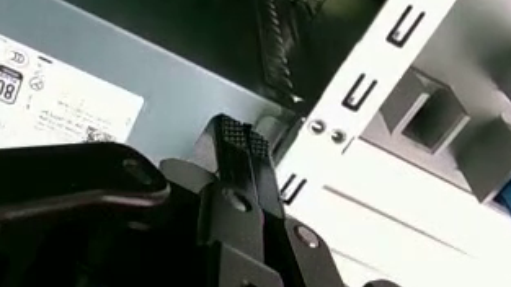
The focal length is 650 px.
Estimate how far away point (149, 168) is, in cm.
11.9
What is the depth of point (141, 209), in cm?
11.1
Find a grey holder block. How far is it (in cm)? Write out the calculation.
Position in the image: (423, 111)
Opposite edges: (406, 137), (446, 87)
Size in the image = sqrt((446 - 406)^2 + (137 - 87)^2) = 64 px
Physical size: about 3.6 cm
Depth = focal length * physical size / size in the image = 650 * 3.6 / 64 = 36.6 cm
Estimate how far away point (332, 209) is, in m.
0.415
